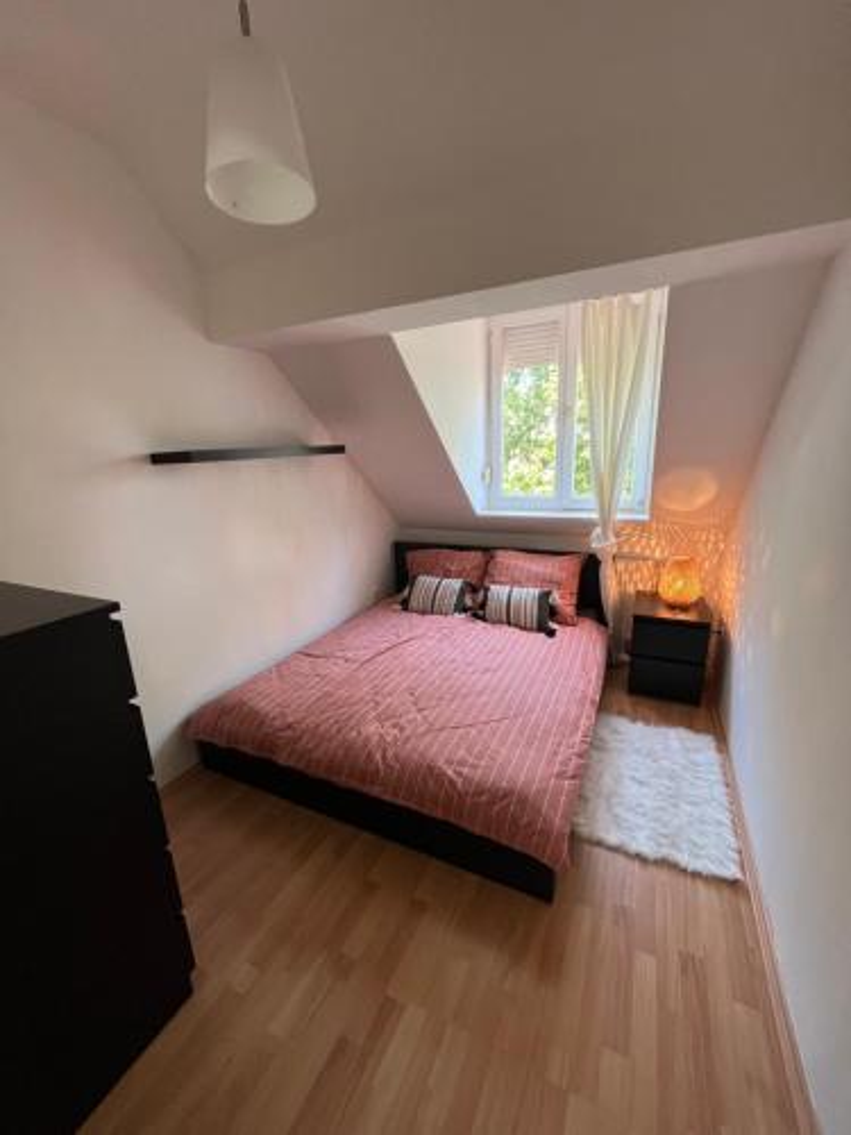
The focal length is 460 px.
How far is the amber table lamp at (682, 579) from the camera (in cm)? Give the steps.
Opposite edges: (680, 555), (680, 609)
Real size ≈ 30.9 cm
Size in pixels = 609 − 555 = 54 px
Depth = focal length × real size / size in pixels = 460 × 30.9 / 54 = 263.2 cm
